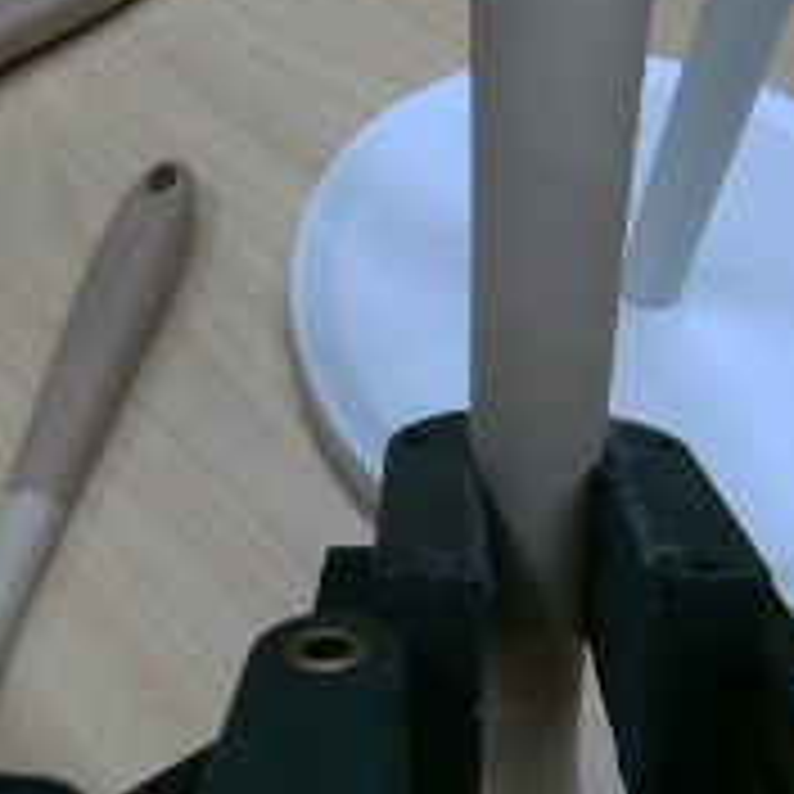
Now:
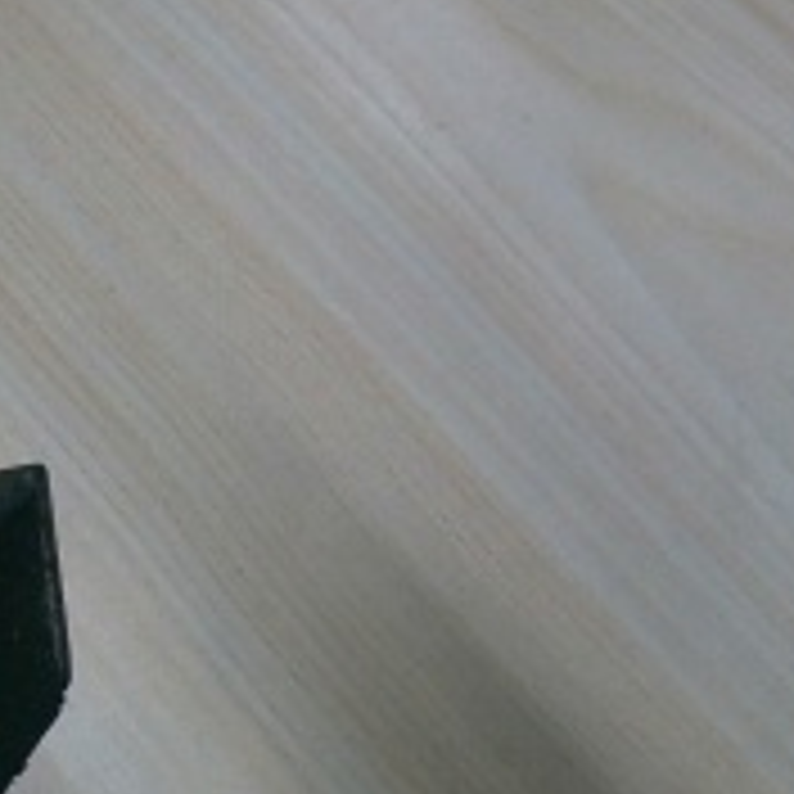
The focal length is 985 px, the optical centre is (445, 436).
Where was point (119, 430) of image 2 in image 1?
out of view
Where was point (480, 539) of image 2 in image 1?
out of view
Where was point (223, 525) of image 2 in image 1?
out of view
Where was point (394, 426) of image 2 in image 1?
out of view
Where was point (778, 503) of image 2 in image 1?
out of view
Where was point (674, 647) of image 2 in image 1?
out of view
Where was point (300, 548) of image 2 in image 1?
out of view
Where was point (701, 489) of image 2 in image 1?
out of view
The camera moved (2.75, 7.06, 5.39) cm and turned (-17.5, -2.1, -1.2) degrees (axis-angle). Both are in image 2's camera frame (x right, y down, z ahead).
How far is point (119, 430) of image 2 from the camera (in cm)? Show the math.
Same point in image 1: out of view, so can't triangulate
Depth: about 16.5 cm
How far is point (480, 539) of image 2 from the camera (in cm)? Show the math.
Same point in image 1: out of view, so can't triangulate
Depth: about 16.4 cm
